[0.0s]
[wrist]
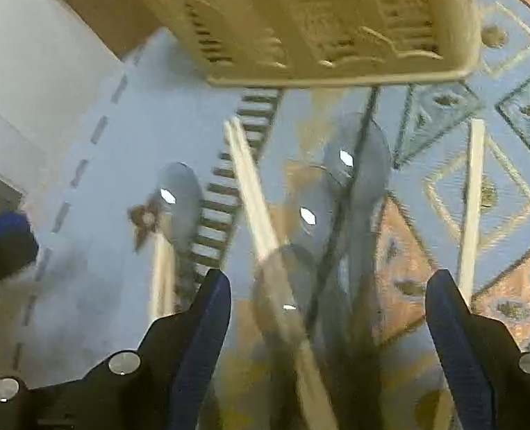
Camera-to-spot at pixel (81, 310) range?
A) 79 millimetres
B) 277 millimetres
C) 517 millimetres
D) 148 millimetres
B
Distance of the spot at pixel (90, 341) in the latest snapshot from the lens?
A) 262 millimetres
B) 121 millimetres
A
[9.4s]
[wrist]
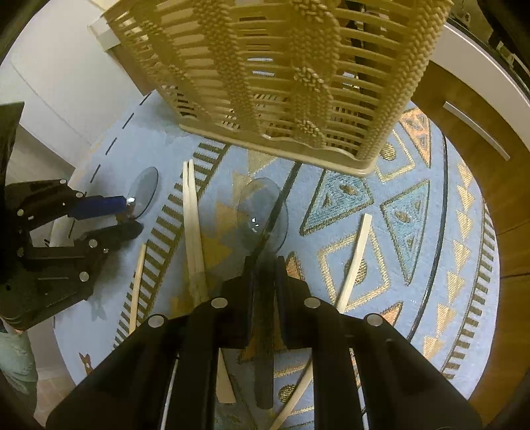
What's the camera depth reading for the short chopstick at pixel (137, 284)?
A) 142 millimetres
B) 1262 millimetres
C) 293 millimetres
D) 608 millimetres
A
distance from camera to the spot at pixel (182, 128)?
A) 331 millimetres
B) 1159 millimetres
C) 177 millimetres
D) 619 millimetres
C
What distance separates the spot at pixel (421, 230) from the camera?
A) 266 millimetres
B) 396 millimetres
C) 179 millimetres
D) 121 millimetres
D
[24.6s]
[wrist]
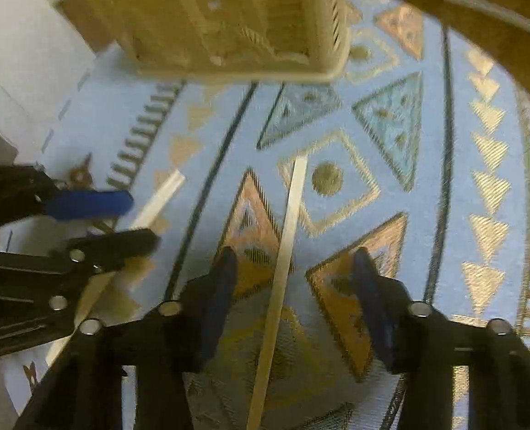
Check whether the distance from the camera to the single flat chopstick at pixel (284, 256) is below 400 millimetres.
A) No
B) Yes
B
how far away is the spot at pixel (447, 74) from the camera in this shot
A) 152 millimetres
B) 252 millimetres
A
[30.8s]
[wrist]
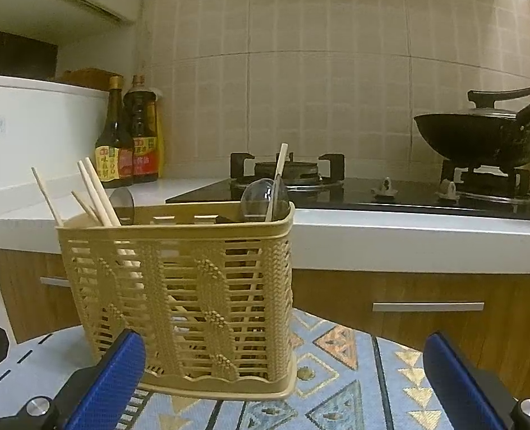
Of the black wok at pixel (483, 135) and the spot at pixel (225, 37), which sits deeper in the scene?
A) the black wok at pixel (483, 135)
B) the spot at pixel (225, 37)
B
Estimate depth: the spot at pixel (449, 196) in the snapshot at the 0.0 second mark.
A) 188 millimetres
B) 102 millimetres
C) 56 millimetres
A
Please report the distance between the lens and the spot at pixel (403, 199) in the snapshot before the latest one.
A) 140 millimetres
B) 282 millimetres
A
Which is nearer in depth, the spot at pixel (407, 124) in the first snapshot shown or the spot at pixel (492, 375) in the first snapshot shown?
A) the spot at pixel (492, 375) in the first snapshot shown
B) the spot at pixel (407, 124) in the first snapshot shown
A
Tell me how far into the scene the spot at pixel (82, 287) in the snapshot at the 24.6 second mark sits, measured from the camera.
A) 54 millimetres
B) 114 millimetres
B
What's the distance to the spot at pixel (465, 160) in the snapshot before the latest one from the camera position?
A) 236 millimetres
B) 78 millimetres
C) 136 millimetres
C
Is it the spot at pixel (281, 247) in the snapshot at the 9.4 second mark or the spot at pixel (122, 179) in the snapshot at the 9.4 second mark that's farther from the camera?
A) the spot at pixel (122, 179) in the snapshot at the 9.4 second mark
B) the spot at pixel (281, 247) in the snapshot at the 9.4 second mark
A
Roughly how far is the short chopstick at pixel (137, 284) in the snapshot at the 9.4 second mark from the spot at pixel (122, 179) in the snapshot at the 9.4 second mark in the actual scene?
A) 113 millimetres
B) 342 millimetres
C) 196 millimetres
A
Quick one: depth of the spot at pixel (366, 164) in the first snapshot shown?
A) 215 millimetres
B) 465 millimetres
A
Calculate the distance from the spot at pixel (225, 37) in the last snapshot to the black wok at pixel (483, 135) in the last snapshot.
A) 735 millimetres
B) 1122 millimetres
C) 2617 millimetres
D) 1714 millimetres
A
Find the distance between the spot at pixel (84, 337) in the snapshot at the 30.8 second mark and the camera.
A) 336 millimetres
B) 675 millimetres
A
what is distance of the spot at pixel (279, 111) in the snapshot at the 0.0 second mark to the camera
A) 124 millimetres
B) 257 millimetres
B
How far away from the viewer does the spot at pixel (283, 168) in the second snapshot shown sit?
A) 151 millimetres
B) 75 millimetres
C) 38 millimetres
A
